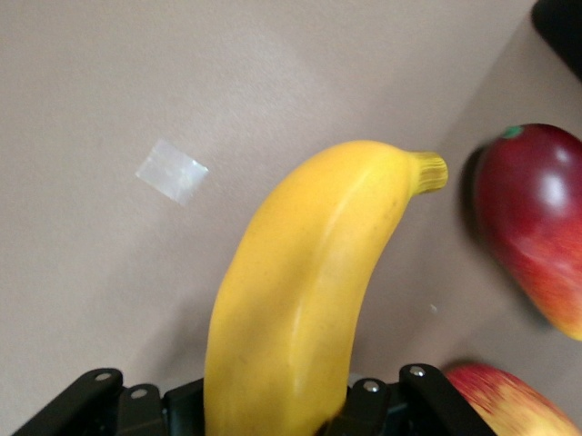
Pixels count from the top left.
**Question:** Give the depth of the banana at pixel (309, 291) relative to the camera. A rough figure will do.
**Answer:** 9 cm, roughly.

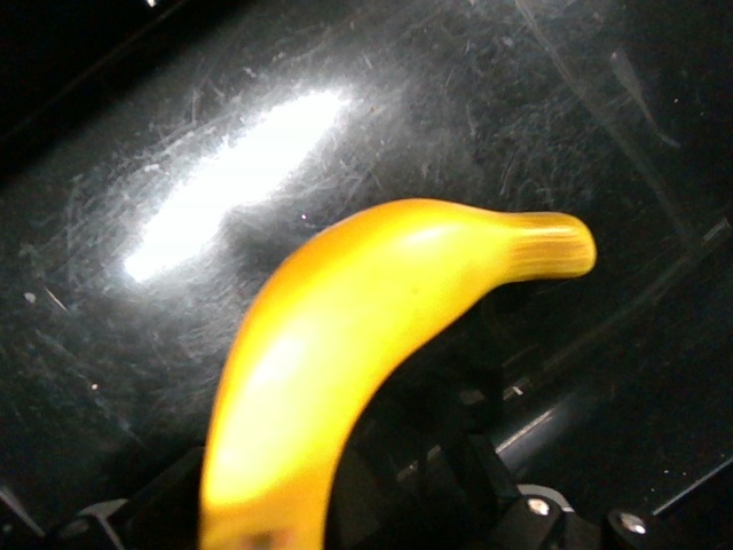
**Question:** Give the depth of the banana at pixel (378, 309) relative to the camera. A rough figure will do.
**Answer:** 10 cm, roughly.

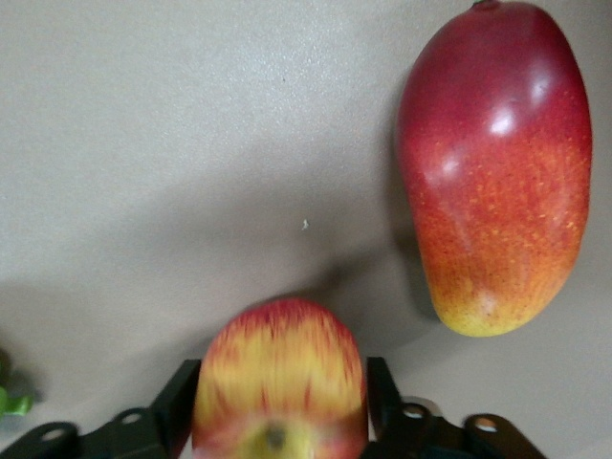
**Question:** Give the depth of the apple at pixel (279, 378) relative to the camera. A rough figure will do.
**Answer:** 12 cm, roughly.

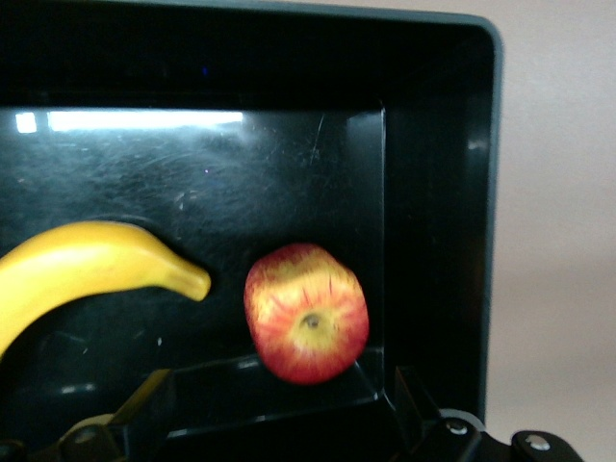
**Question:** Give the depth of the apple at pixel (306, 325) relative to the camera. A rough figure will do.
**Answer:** 19 cm, roughly.

